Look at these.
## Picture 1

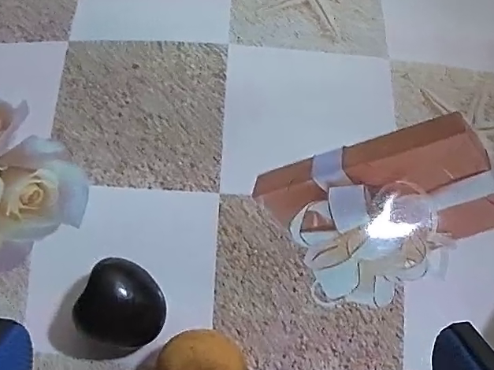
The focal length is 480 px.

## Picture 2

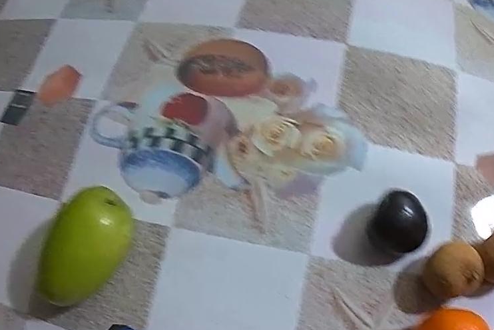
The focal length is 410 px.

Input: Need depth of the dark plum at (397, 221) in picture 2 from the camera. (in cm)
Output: 17.1
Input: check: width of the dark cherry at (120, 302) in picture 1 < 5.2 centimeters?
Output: Yep
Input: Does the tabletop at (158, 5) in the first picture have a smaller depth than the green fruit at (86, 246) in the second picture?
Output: Nope
